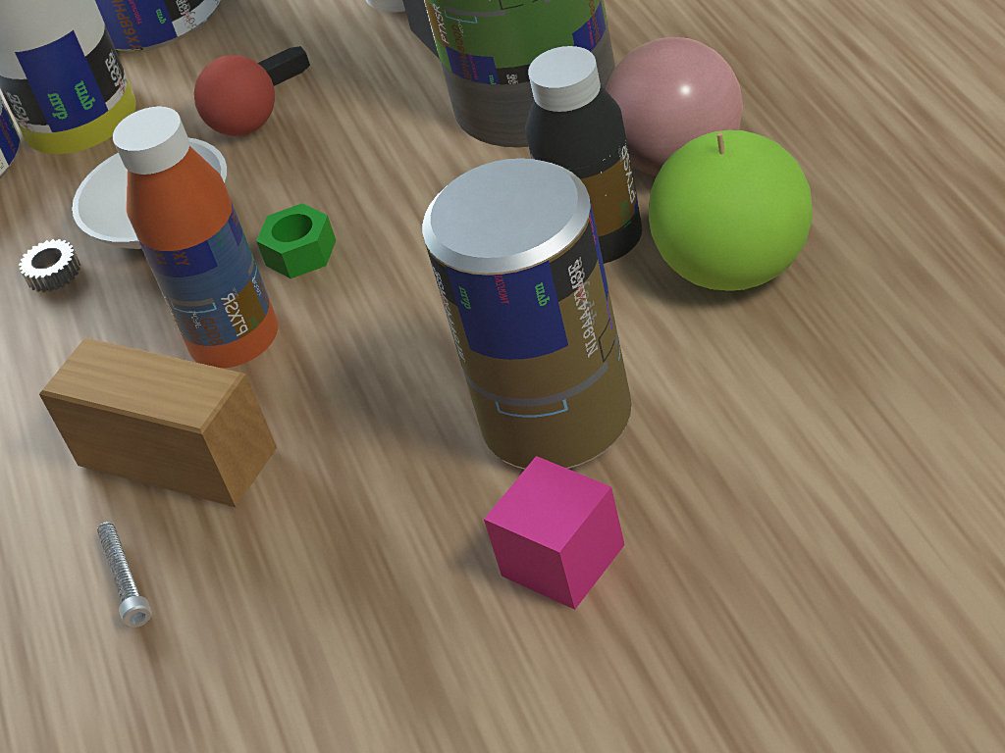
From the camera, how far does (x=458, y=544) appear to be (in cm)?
73.5

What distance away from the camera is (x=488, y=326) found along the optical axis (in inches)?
27.20

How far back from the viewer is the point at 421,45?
99.2 cm

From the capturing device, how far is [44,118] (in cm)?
96.9

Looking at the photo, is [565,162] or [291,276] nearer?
[565,162]

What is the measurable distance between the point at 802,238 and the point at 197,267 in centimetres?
26.7

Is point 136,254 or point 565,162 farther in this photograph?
point 136,254

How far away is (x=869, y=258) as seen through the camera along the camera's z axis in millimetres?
806

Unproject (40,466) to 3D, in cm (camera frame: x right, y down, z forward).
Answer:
(-21.1, 4.1, 81.5)

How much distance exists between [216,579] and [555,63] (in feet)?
0.879

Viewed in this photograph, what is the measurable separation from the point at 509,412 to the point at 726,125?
19.9 cm

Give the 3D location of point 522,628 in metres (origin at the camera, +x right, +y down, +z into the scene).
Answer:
(0.008, 0.099, 0.699)

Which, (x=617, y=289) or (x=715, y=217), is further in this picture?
(x=617, y=289)

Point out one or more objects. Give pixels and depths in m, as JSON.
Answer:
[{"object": "block", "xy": [160, 421], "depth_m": 0.748}, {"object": "nut", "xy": [296, 240], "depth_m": 0.866}]

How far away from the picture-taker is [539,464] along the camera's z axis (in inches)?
27.88

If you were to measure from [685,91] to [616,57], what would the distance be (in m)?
0.135

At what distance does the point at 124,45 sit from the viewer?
40.75 inches

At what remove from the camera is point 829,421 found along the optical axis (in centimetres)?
74.3
